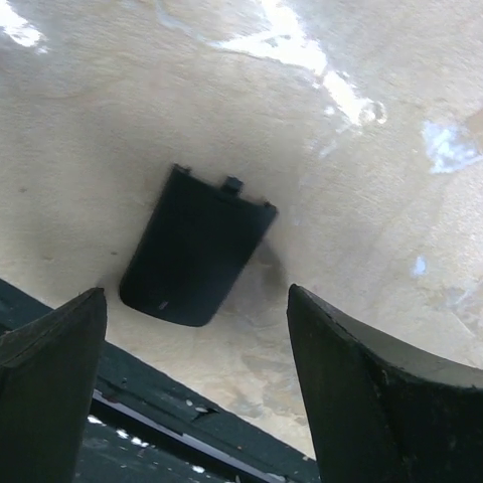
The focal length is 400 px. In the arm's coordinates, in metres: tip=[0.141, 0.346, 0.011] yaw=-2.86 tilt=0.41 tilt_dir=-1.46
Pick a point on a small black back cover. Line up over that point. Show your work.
Small black back cover: at (203, 233)
Spot straight below the gripper: (195, 295)
Gap right in the picture ≈ 0.004 m
Gap up in the picture ≈ 0.027 m
Picture right, in the arm's axes = (cos(yaw), sin(yaw)) = (cos(-2.86), sin(-2.86)) = (-0.961, -0.278)
Picture up, in the arm's axes = (-sin(yaw), cos(yaw)) = (0.278, -0.961)
Move = gap right × picture right + gap up × picture up = 0.004 × (-0.961, -0.278) + 0.027 × (0.278, -0.961) = (0.004, -0.027) m
Target = tip + move = (0.141, 0.346) + (0.004, -0.027) = (0.145, 0.319) m
Length of the move = √(0.004² + (-0.027)²) = 0.027 m
Lined up to begin with (within 0.02 m)? 0.027 ≥ 0.02, so no
